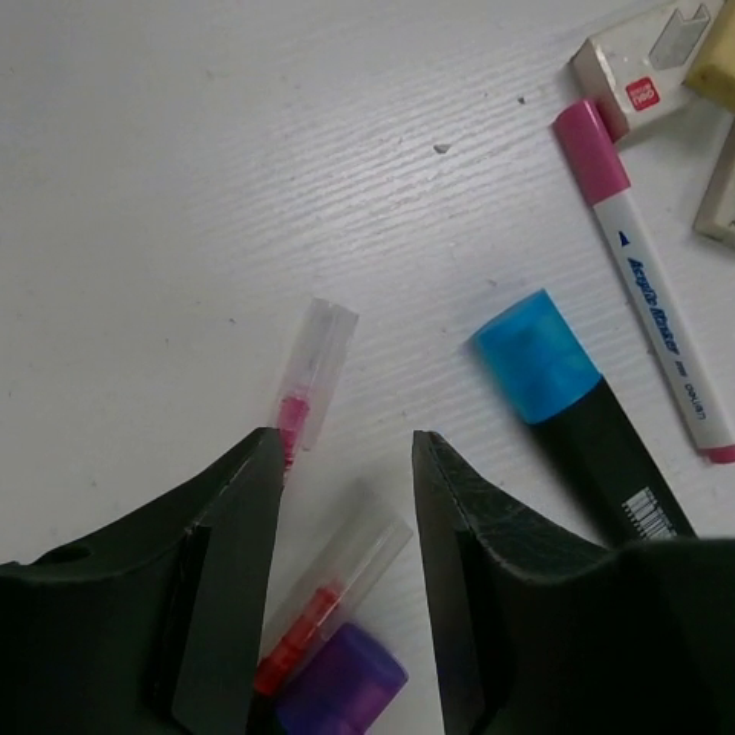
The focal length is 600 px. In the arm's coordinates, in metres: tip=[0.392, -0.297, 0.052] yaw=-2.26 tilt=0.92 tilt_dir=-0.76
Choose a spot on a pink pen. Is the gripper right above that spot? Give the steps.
Pink pen: at (319, 356)
Where the gripper would land: (340, 431)
Error right in the picture: about -0.006 m
Error up in the picture: about 0.024 m
Picture right, in the arm's axes = (cos(yaw), sin(yaw)) = (cos(-2.26), sin(-2.26)) = (-0.636, -0.772)
Picture up, in the arm's axes = (-sin(yaw), cos(yaw)) = (0.772, -0.636)
Move = error right * picture right + error up * picture up = -0.006 * (-0.636, -0.772) + 0.024 * (0.772, -0.636) = (0.022, -0.011) m
Target = tip + move = (0.392, -0.297) + (0.022, -0.011) = (0.414, -0.308) m
Distance to move = sqrt(0.022^2 + (-0.011)^2) = 0.025 m
Lined up (within 0.02 m)? 0.025 >= 0.02, so no
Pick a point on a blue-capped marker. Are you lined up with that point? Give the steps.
Blue-capped marker: at (529, 348)
Where the gripper would land: (340, 431)
Error right in the picture: about 0.055 m
Error up in the picture: about 0.025 m
Picture right, in the arm's axes = (cos(yaw), sin(yaw)) = (cos(-2.26), sin(-2.26)) = (-0.636, -0.772)
Picture up, in the arm's axes = (-sin(yaw), cos(yaw)) = (0.772, -0.636)
Move = error right * picture right + error up * picture up = 0.055 * (-0.636, -0.772) + 0.025 * (0.772, -0.636) = (-0.016, -0.058) m
Target = tip + move = (0.392, -0.297) + (-0.016, -0.058) = (0.376, -0.355) m
Distance to move = sqrt((-0.016)^2 + (-0.058)^2) = 0.060 m
Lined up (within 0.02 m)? 0.060 >= 0.02, so no
